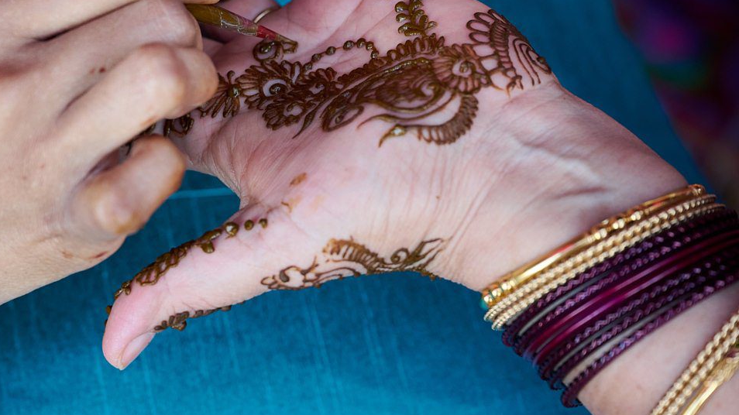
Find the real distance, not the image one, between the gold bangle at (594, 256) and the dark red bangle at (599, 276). 0.6 centimetres.
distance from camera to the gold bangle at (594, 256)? 30.2 centimetres.
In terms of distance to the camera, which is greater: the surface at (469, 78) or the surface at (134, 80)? The surface at (469, 78).
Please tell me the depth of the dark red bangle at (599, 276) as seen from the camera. 30.2 centimetres.
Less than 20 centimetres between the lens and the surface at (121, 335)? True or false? False.
